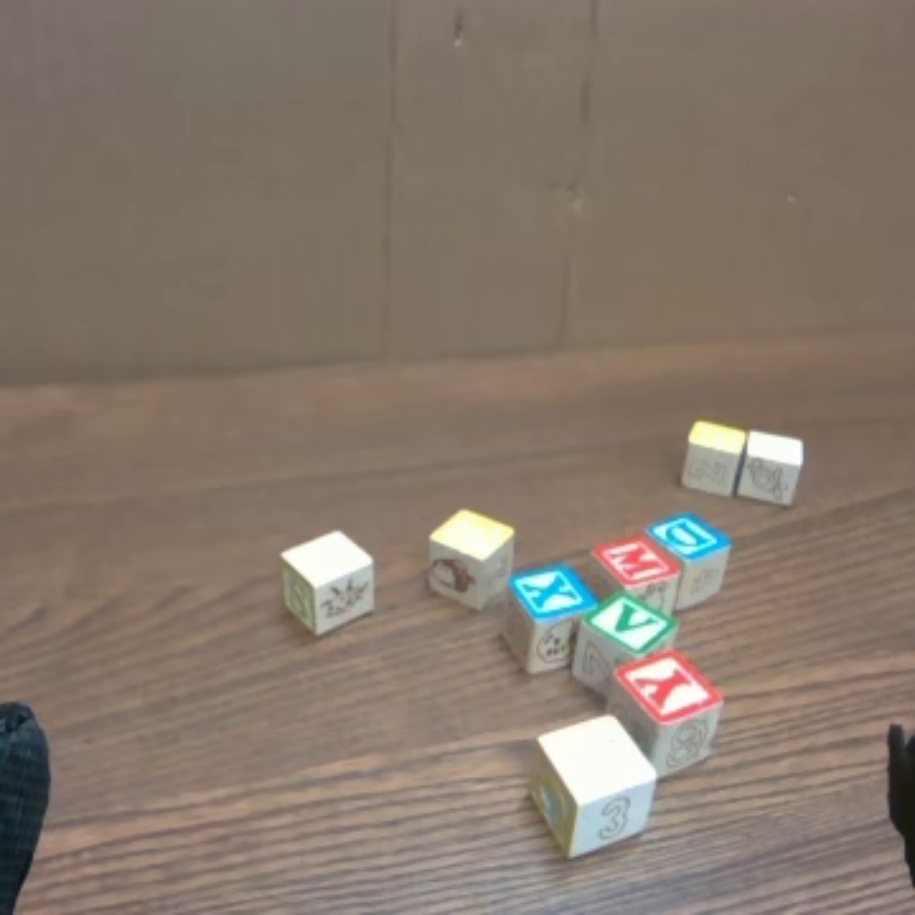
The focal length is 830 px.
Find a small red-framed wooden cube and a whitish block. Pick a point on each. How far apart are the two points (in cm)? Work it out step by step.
Small red-framed wooden cube: pixel (641, 568), depth: about 36.7 cm
Whitish block: pixel (471, 542), depth: about 37.7 cm
Offset in the image plane: about 7.6 cm
Depth offset = 37.7 - 36.7 = 1.0 cm
Straight-line distance = sqrt(offset in the image plane^2 + depth offset^2) = sqrt(7.6^2 + 1.0^2) = 7.7 cm
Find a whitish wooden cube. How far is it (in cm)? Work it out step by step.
Location: (590, 766)
Edge pixels: (573, 725), (612, 843)
Apparent size = sqrt((612 - 573)^2 + (843 - 725)^2) = 124 px
Actual size: about 4.0 cm
Distance from the camera = focal length * actual size / apparent size = 830 * 4.0 / 124 = 26.8 cm
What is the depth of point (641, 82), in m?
0.597
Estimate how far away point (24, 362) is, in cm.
56.7
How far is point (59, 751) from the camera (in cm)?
30.1
